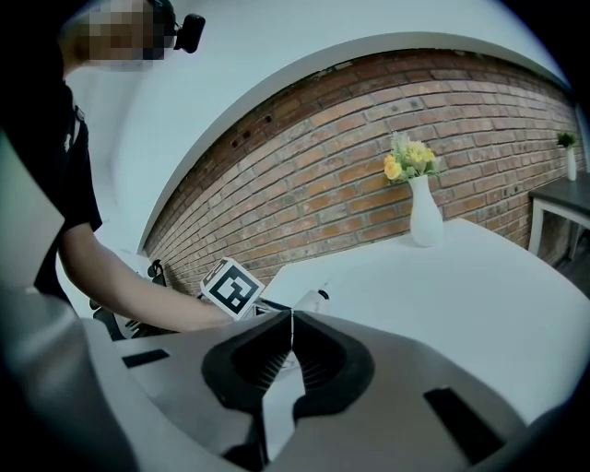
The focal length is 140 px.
distance from camera to pixel x=235, y=228 (centimeters): 68.8
real distance pixel x=190, y=246 to pixel x=360, y=289 (centimeters): 111.2
depth offset pixel x=190, y=246 relative to pixel x=360, y=289 (centimeters): 57.2
depth of pixel x=383, y=186 (centimeters): 42.1
estimated 3D distance, pixel x=235, y=228 to pixel x=382, y=152 (centimeters): 71.6
